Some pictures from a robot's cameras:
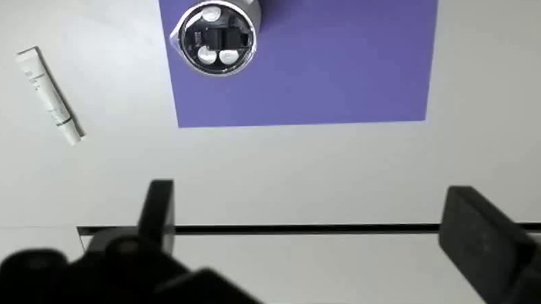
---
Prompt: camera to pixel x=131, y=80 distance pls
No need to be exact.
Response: 26 in

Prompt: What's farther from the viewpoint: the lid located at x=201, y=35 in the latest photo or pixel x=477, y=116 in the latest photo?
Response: Pixel x=477, y=116 in the latest photo

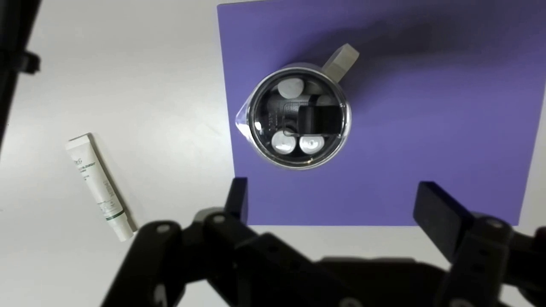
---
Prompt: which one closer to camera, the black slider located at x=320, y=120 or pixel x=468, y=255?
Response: Pixel x=468, y=255

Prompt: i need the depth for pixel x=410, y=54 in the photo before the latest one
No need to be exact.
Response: 25 in

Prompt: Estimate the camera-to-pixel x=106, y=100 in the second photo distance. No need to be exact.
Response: 14 in

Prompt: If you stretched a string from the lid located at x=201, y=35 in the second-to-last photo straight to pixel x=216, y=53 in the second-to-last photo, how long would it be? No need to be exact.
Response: 1 in

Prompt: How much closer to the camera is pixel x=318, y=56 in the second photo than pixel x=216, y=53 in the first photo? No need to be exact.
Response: 8 in

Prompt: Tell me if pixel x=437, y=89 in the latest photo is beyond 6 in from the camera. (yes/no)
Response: Yes

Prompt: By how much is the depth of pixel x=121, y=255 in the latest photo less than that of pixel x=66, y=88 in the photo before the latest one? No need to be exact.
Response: 9 in

